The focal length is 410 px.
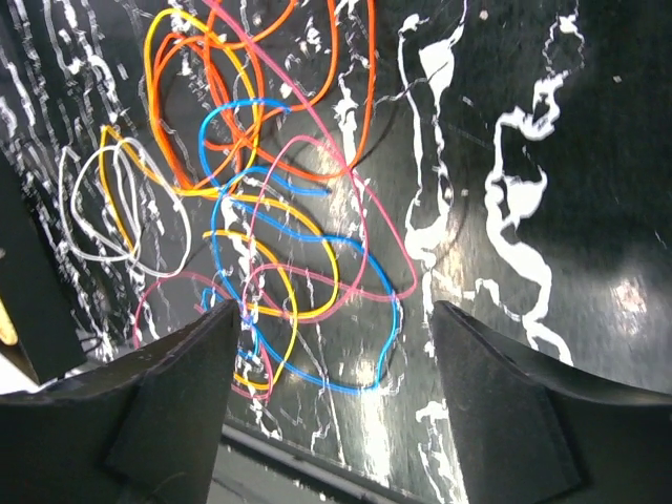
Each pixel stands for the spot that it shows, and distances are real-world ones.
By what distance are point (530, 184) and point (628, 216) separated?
3.5 centimetres

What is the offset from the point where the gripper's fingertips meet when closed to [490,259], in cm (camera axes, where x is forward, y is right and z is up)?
(2.9, 6.7, 1.8)

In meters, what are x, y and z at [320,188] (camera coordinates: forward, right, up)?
(0.216, -0.010, 0.036)

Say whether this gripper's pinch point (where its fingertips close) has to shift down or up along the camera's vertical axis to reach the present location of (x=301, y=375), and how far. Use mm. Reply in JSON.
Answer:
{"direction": "down", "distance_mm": 63}

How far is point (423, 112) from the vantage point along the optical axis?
6.74 inches

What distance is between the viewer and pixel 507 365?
0.285 ft

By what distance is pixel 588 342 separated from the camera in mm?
168

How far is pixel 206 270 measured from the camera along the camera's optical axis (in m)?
0.305

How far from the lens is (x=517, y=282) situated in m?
0.176

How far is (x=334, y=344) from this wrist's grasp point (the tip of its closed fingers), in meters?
0.112

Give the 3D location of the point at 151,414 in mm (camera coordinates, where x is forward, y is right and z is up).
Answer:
(80, -37, -31)

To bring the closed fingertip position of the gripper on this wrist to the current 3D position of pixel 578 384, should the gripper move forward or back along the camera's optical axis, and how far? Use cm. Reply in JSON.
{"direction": "back", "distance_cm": 7.5}

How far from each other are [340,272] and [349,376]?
0.238ft

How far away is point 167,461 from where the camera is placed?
0.285 feet

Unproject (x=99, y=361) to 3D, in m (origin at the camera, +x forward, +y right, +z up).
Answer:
(0.513, -0.304, -0.133)

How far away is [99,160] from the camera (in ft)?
1.095

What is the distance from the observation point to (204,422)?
0.361 feet

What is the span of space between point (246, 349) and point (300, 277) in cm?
9.8

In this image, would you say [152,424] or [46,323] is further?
[46,323]

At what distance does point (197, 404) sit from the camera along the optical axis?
4.14 inches

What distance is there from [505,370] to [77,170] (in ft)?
1.304

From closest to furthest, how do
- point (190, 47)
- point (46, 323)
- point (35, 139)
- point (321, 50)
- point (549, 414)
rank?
point (549, 414)
point (321, 50)
point (190, 47)
point (35, 139)
point (46, 323)

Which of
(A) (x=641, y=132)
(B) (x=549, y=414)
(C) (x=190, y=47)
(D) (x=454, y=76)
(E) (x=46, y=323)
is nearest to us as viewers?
(B) (x=549, y=414)

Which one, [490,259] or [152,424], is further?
[490,259]

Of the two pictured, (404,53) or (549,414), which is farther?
(404,53)

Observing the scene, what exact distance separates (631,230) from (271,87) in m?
0.172

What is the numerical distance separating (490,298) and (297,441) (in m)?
0.212
